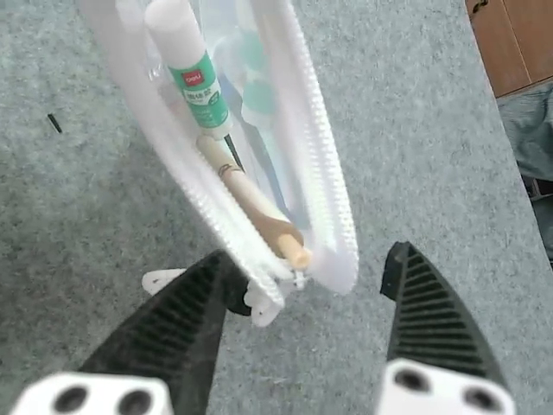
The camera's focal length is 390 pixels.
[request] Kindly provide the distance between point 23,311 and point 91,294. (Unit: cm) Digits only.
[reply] 3.7
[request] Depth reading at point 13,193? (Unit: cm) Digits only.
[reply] 23.8
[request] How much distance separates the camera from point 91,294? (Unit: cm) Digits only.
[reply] 24.8
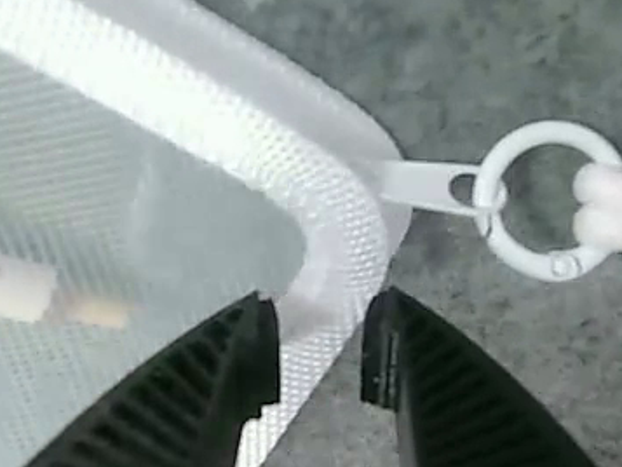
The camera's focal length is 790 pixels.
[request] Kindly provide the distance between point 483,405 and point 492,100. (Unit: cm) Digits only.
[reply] 4.3
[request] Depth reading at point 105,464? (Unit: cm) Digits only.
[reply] 9.3
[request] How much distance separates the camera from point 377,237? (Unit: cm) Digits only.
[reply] 12.0
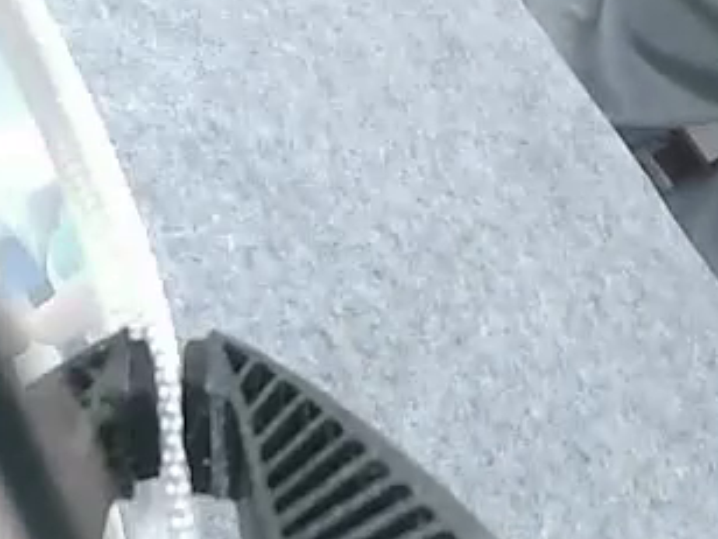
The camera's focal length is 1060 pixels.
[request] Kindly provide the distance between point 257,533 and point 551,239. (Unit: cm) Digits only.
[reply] 40.2
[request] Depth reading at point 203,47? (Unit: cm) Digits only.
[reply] 40.7
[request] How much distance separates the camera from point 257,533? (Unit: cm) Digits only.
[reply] 10.0
